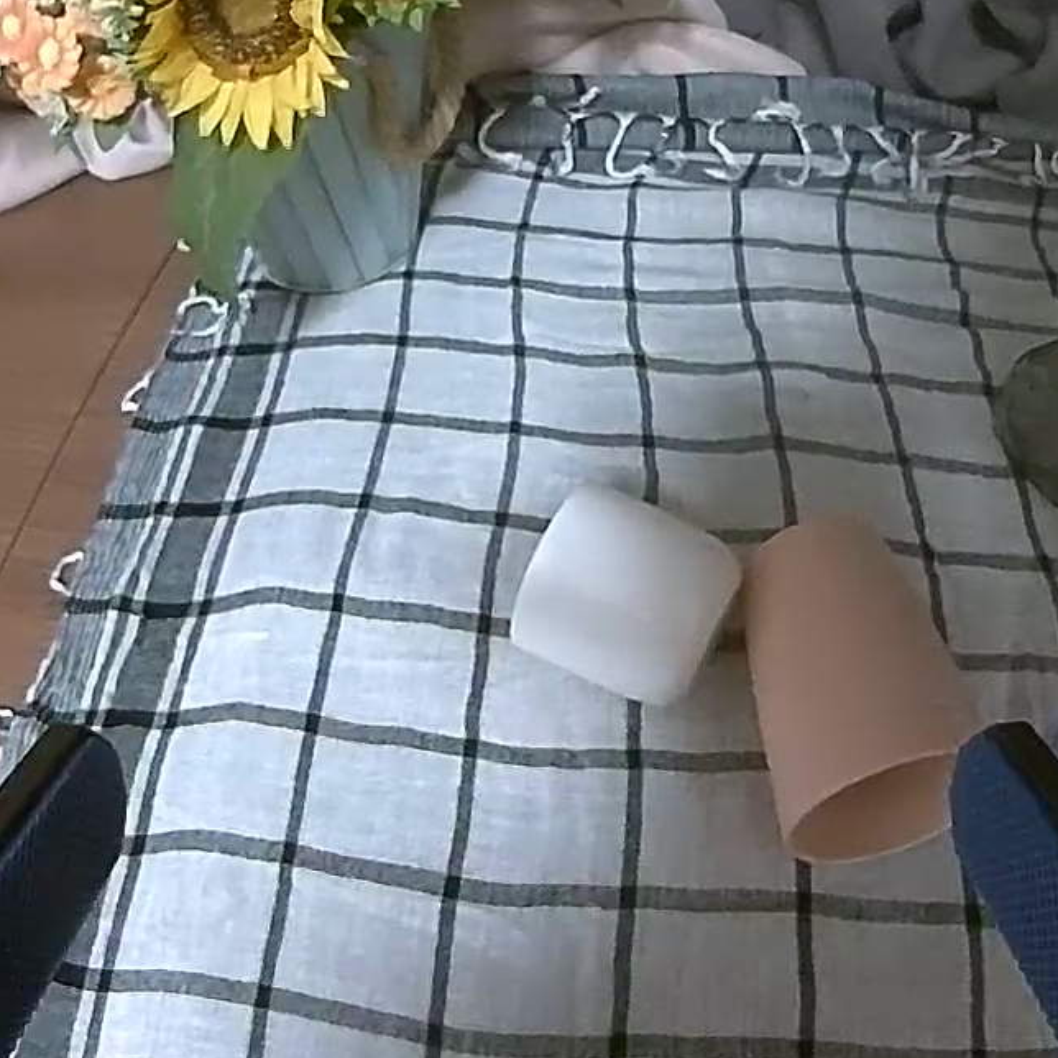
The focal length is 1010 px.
Does reaching the pink cup seen at (850, 695) with the camera take a longer move than reaching the sunflower vase?
(A) no
(B) yes
Answer:
(A) no
In a frame centered on the sunflower vase with image x pointing right, is the x coordinate of the white cup seen at (625, 592) positive or negative?
(A) positive
(B) negative
Answer:
(A) positive
In a top-to-bottom list of what's in the photo, would the pink cup seen at (850, 695) be placed after the sunflower vase?
(A) yes
(B) no
Answer:
(A) yes
If the robot clears objects from left to right in the image, which does it pick first, the pink cup seen at (850, 695) or the white cup seen at (625, 592)?
(A) the white cup
(B) the pink cup
Answer:
(A) the white cup
Would a gripper starting at the right edge of the image have more or less risk of hitting the sunflower vase than one at the left edge?
(A) more
(B) less
Answer:
(B) less
Using screen coordinates where y increases downward, is the dy needed to move a cursor from the white cup seen at (625, 592) to the sunflower vase positive or negative?
(A) positive
(B) negative
Answer:
(B) negative
